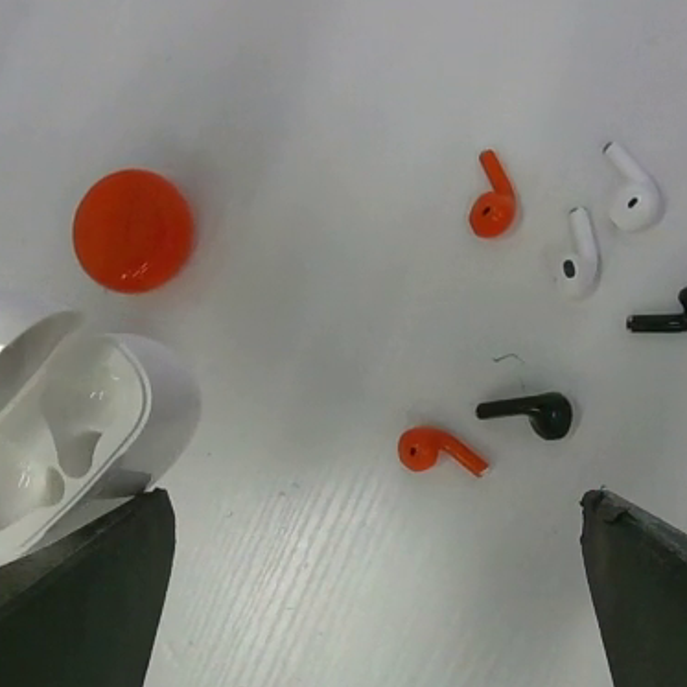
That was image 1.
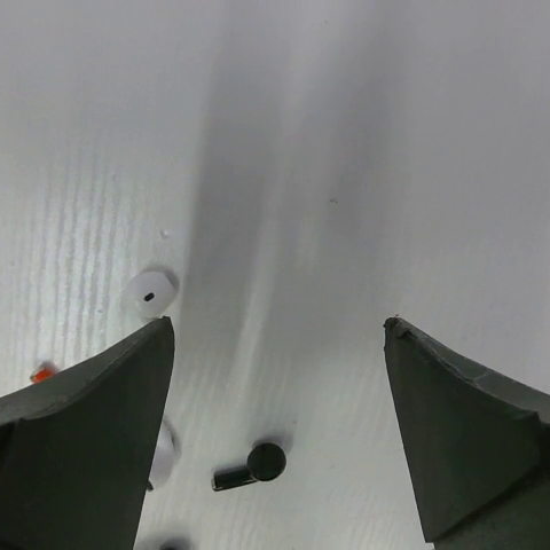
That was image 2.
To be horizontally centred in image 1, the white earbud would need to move left.
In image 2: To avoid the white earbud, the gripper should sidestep right.
